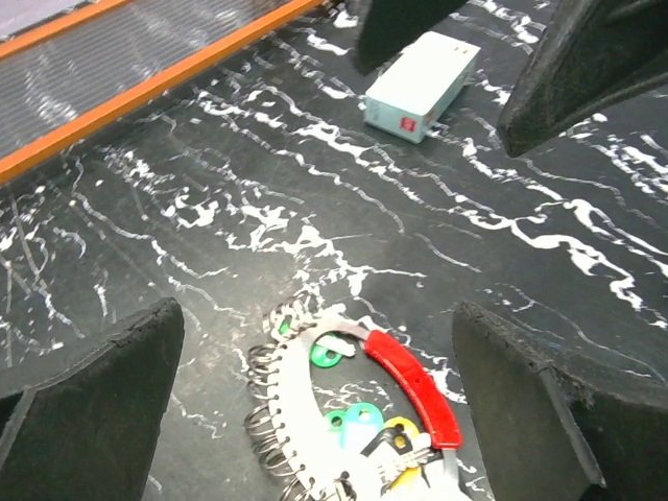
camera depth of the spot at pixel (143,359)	11 cm
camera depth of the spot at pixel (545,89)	11 cm
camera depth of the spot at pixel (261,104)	42 cm
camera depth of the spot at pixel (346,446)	24 cm
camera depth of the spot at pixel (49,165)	38 cm
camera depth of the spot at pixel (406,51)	41 cm
